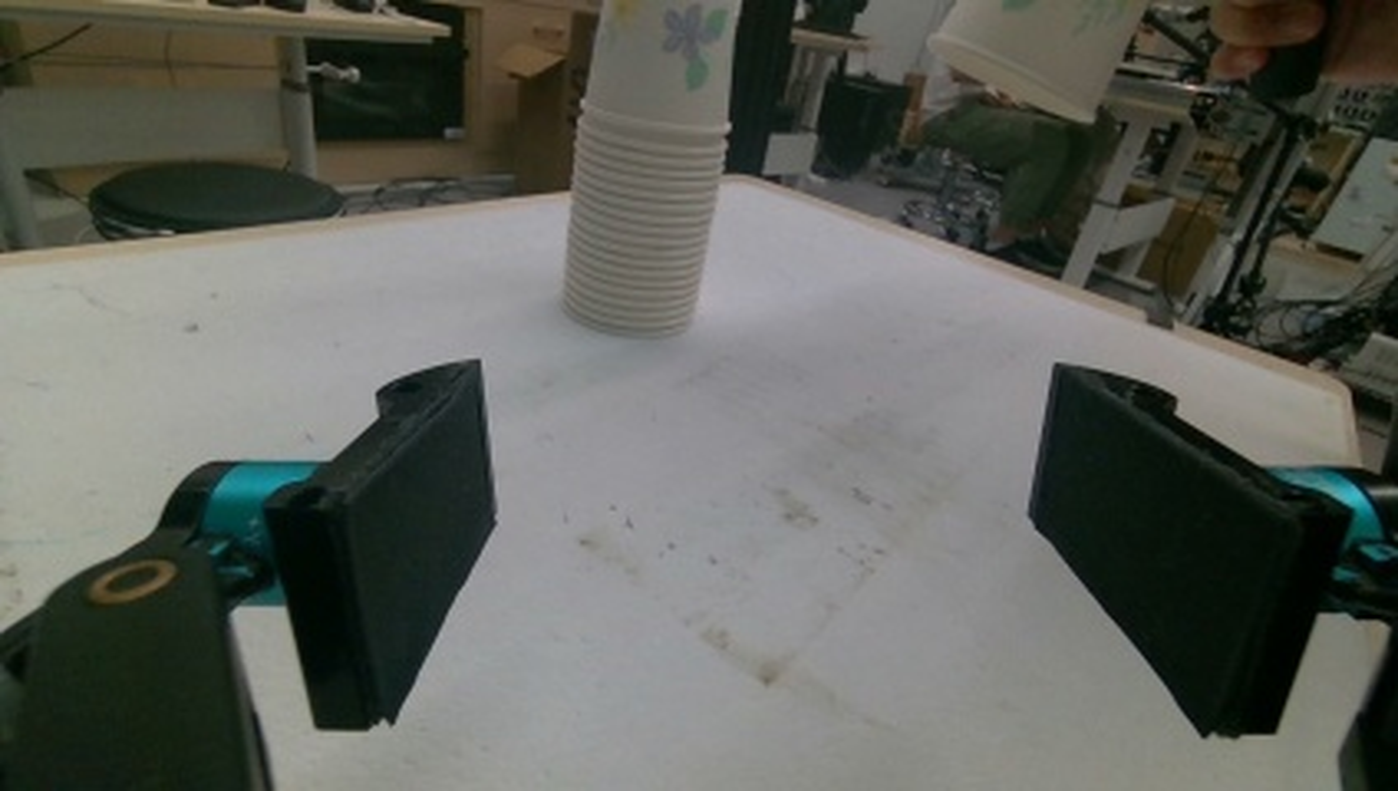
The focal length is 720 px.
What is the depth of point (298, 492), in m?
0.067
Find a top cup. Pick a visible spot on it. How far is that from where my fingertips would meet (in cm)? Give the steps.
Where the fingertips would meet: at (760, 442), depth ≈ 11.4 cm
Top cup: at (661, 51), depth ≈ 30.2 cm
Ahead = object depth − fingertip depth = 30.2 − 11.4 = 18.8 cm
Right of the fingertips ≈ -2.6 cm
Down from the fingertips ≈ -15.3 cm
Distance = √(ahead² + right² + down²) = √(18.8² + (-2.6)² + (-15.3)²) = 24.4 cm
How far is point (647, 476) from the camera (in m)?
0.261
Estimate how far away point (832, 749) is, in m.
0.176
